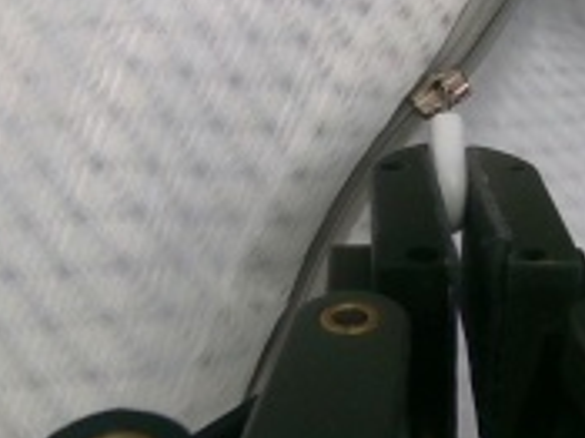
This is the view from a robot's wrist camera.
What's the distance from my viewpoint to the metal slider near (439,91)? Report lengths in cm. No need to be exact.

That's 14 cm.

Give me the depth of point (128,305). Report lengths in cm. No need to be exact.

Looks like 13 cm.

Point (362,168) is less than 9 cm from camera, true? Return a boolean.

False

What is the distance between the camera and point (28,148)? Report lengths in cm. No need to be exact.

It's roughly 14 cm from the lens.

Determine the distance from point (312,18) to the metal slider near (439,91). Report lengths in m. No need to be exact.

They're about 0.03 m apart.

